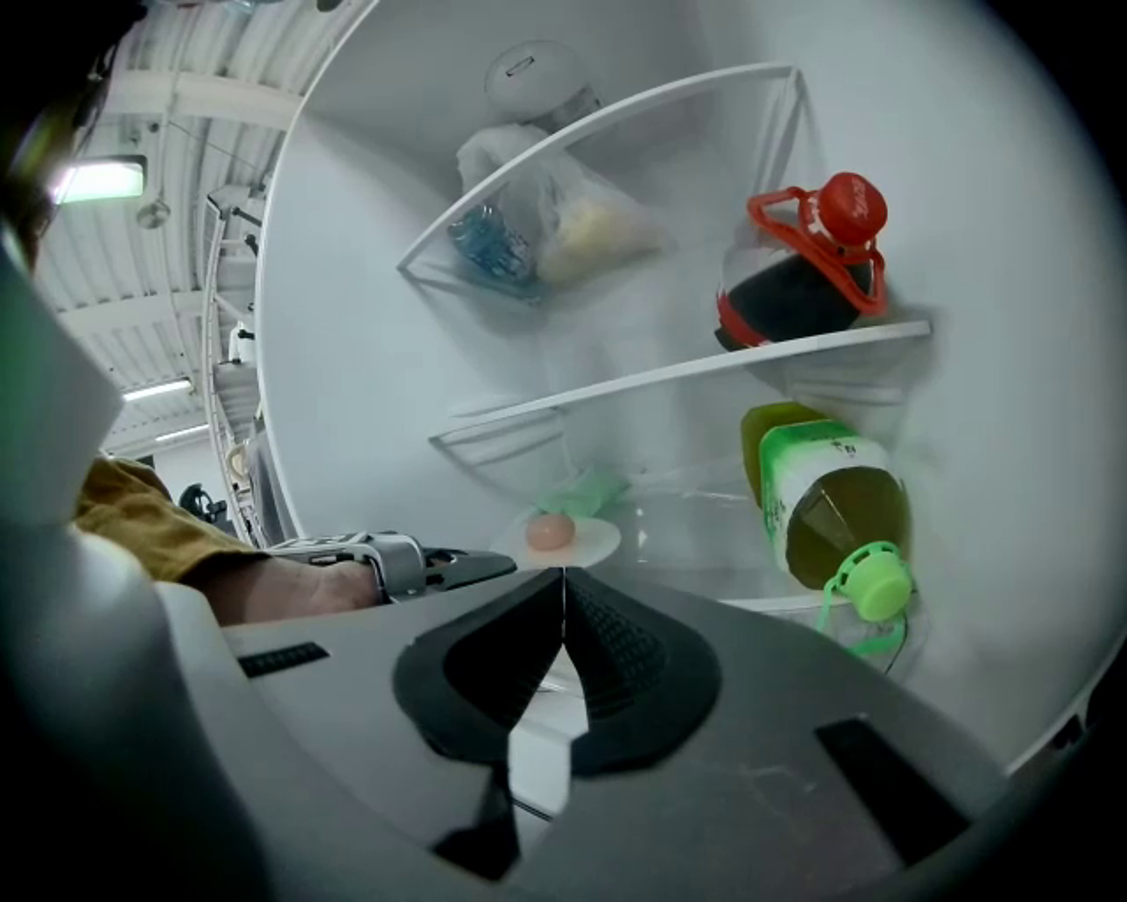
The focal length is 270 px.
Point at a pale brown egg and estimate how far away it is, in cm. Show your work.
Position in the image: (550, 527)
Opposite edges: (525, 532), (574, 532)
Size in the image = 574 - 525 = 49 px
True size ≈ 5.7 cm
Depth = focal length * true size / size in the image = 270 * 5.7 / 49 = 31.4 cm
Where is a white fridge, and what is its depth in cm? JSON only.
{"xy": [353, 335], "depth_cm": 20.3}
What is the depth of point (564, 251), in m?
0.332
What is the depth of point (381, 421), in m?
0.228
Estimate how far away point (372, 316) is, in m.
0.220
